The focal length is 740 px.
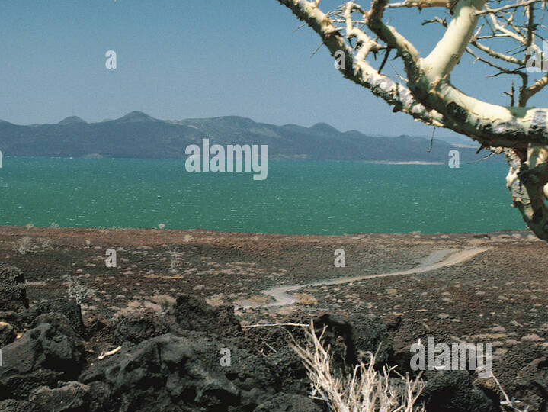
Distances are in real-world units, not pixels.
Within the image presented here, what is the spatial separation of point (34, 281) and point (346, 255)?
33.8ft

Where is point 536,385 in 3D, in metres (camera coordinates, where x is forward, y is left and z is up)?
(7.44, -2.54, -1.74)

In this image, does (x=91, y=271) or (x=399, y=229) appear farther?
(x=399, y=229)

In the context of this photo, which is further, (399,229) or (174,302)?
(399,229)

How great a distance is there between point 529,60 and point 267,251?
15982 mm

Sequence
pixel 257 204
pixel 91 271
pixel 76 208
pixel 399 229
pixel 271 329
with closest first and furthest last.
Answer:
pixel 271 329 → pixel 91 271 → pixel 399 229 → pixel 76 208 → pixel 257 204

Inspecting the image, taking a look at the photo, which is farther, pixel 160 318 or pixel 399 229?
pixel 399 229

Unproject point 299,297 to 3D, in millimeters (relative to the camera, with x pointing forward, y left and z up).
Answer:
(15170, -498, -1859)

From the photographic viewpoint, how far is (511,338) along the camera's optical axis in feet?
37.9

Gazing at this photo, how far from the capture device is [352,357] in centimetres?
763

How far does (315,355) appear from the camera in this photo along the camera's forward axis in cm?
693

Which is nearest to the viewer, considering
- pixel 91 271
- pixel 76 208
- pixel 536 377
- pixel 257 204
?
pixel 536 377

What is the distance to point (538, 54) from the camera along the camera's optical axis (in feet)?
21.8

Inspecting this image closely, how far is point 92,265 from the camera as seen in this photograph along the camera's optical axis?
60.2 ft

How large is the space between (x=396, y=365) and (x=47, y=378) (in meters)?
3.50

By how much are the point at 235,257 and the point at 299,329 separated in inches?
522

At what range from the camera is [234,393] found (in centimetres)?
666

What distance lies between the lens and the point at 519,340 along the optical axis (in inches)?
451

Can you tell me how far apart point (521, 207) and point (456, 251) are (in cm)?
1807

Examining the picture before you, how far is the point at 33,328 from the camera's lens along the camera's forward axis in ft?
24.5

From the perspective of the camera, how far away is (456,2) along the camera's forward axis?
566 centimetres

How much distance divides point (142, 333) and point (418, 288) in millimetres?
9314

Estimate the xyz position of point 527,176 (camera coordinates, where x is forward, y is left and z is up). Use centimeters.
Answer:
(678, -224, 26)
